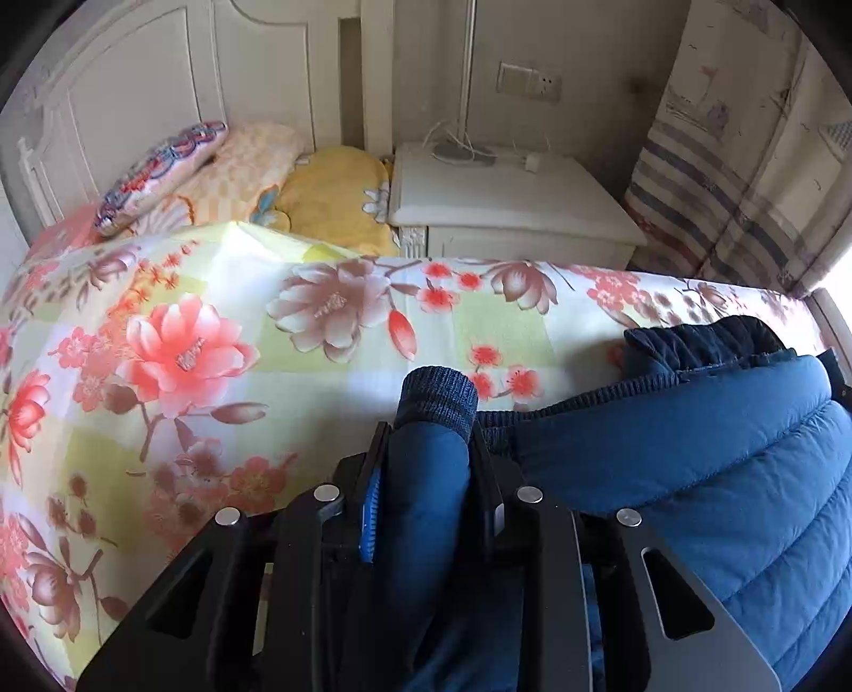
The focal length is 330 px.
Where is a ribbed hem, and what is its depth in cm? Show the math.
Position in the image: (437, 394)
Opposite edges: (401, 394), (477, 409)
Span in the image = sqrt((477 - 401)^2 + (409 - 394)^2) = 77 px
Real span: about 2.8 cm
Depth = focal length * real span / span in the image = 330 * 2.8 / 77 = 12.0 cm
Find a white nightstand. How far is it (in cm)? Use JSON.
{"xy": [506, 197], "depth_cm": 57.4}
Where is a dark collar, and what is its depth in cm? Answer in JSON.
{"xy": [708, 341], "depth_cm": 16.7}
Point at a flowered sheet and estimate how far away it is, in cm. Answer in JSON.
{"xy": [213, 373], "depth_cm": 15.4}
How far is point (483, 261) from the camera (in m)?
0.225
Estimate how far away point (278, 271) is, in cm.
20.4
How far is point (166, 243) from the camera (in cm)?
16.9
